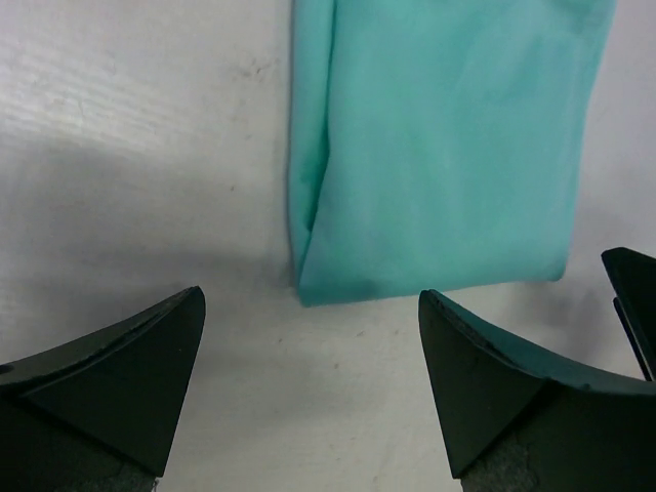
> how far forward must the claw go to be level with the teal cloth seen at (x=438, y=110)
Estimated 3.9 in.
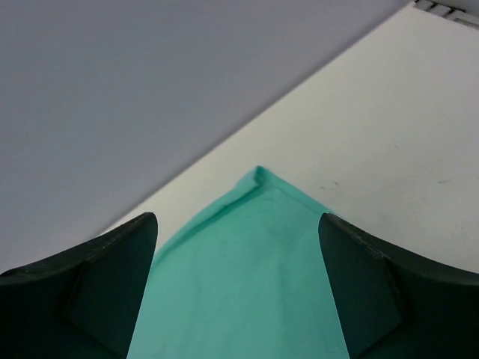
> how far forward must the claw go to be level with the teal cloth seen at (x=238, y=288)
Estimated 1.4 in.
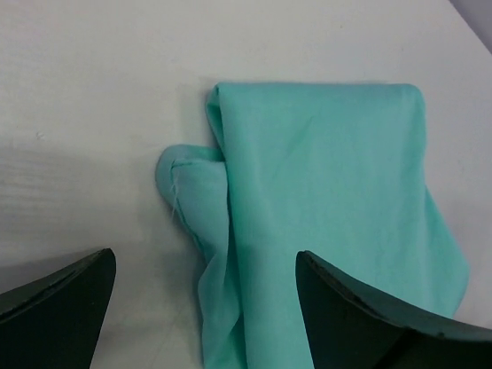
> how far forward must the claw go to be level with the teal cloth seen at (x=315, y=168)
Estimated 3.0 in.
